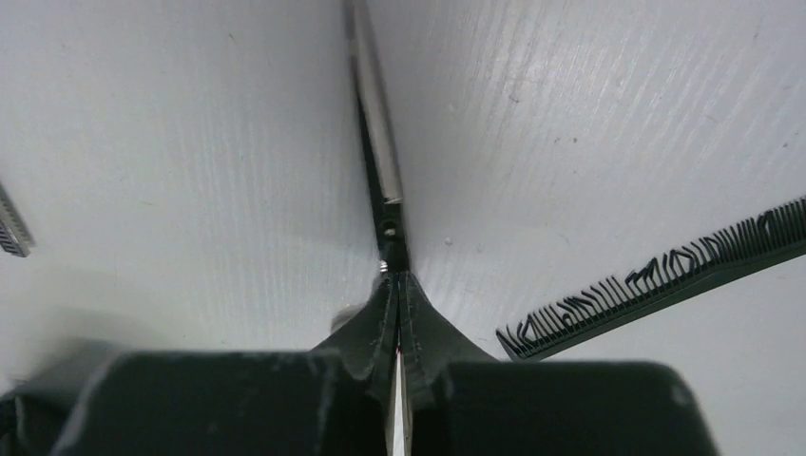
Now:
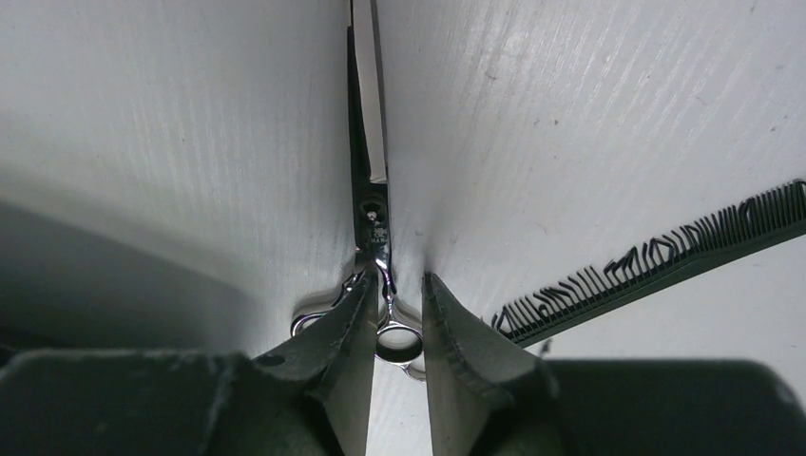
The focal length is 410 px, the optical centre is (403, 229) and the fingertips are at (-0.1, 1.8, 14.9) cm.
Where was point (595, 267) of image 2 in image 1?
[617, 277]
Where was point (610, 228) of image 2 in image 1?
[630, 239]
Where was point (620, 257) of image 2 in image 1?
[641, 268]
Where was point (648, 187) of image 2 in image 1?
[666, 200]
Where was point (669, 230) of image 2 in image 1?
[688, 241]
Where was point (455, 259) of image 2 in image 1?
[482, 268]
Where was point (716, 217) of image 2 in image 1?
[734, 229]
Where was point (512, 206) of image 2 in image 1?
[535, 218]
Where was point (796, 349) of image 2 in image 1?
out of view
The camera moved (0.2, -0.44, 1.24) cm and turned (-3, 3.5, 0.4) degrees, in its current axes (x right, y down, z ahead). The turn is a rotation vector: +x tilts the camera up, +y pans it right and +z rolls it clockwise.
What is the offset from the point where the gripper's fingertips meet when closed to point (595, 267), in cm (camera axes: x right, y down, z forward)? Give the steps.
Same point in image 1: (617, 277)
Lens distortion: small
With the camera's turn undone = (617, 277) rotated by (3, -3.5, -0.4) degrees = (585, 253)
Disparity in y = 253 − 267 = -14 px
Pixels from centre = 253 − 229 = 24 px
Depth = (focal length × move down − pixels from centre × move ahead) / disparity = (410 × (-0.44) − 24 × 1.24) / (-14) = (-180.4 − 29.76) / (-14) = -210.16 / (-14) = 15.0 cm
Right of the camera = (x − centre x) × depth / focal length = (595 − 403) × 15.0 / 410 = 7.0 cm
Down from the camera = (y − centre y) × depth / focal length = (267 − 229) × 15.0 / 410 = 1.4 cm
Offset = (right, down, depth) − fingertips = (7.0, 1.4, 15.0) − (-0.1, 1.8, 14.9) = (7.1, -0.4, 0.1) cm
Between the fingers? no
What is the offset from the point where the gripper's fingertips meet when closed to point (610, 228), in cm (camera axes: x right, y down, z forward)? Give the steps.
Same point in image 1: (630, 239)
Lens distortion: small
With the camera's turn undone = (630, 239) rotated by (3, -3.5, -0.4) degrees = (598, 216)
Disparity in x = 598 − 610 = -12 px
Pixels from centre = 598 − 403 = 195 px
Depth = (focal length × move right − pixels from centre × move ahead) / disparity = (410 × 0.2 − 195 × 1.24) / (-12) = (82 − 241.8) / (-12) = -159.8 / (-12) = 13.3 cm
Right of the camera = (x − centre x) × depth / focal length = (610 − 403) × 13.3 / 410 = 6.7 cm
Down from the camera = (y − centre y) × depth / focal length = (228 − 229) × 13.3 / 410 = 0.0 cm
Offset = (right, down, depth) − fingertips = (6.7, 0.0, 13.3) − (-0.1, 1.8, 14.9) = (6.8, -1.8, -1.6) cm
Between the fingers? no
